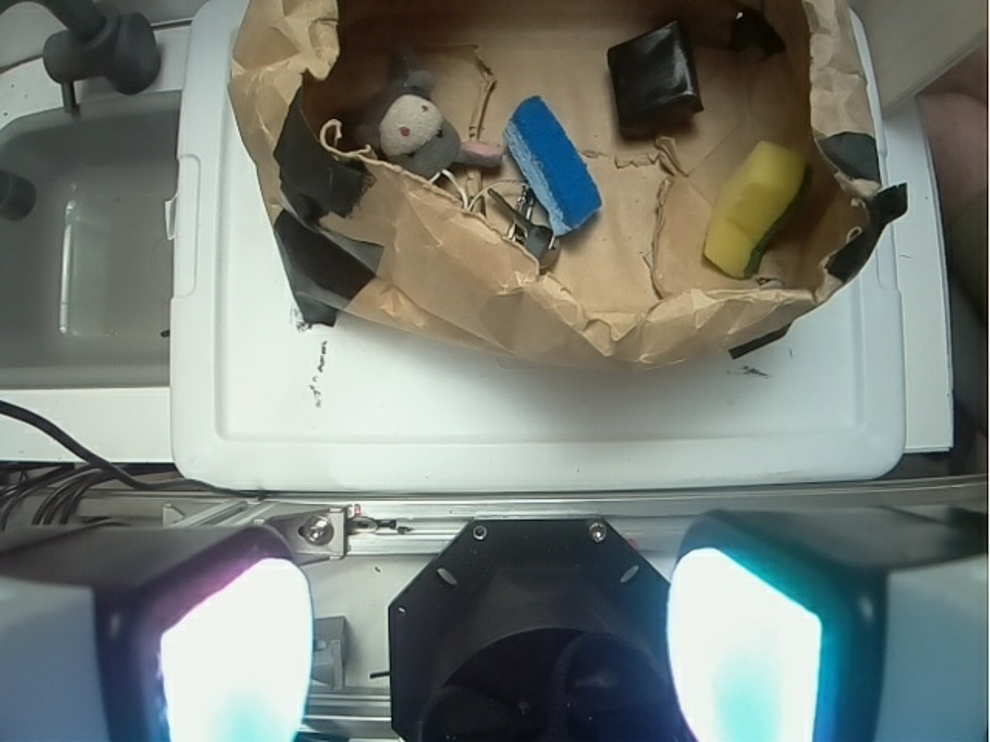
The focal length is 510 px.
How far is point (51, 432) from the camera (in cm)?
28.3
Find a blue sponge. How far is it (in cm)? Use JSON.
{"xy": [551, 163], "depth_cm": 26.1}
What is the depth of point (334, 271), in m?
0.216
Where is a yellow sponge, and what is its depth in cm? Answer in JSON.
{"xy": [755, 207], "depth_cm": 24.0}
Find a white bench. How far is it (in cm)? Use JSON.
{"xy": [542, 418], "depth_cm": 27.9}
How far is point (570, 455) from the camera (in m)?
0.277
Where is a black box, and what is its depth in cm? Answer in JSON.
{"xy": [656, 76], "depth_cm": 25.4}
